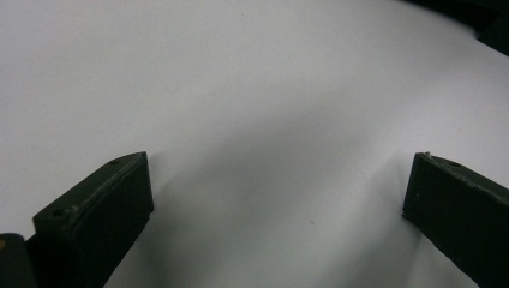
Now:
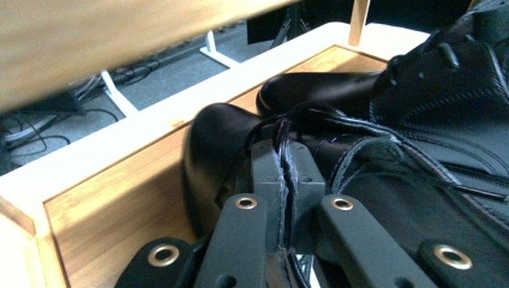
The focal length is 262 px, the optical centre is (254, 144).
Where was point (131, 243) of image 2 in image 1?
out of view
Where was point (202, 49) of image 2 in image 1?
out of view
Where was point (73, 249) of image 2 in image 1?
out of view
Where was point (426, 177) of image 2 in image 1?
out of view
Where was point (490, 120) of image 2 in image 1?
out of view
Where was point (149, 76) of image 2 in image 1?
out of view
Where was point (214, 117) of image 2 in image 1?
out of view
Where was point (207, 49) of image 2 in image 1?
out of view
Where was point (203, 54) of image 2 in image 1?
out of view
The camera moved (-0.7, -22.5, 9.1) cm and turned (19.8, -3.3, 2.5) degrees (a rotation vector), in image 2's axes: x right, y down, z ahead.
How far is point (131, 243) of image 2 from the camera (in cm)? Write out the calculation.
Same point in image 1: out of view, so can't triangulate
Depth by eye: about 20.6 cm
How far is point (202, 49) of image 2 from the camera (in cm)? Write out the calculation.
Same point in image 1: out of view, so can't triangulate
Depth by eye: about 207.5 cm
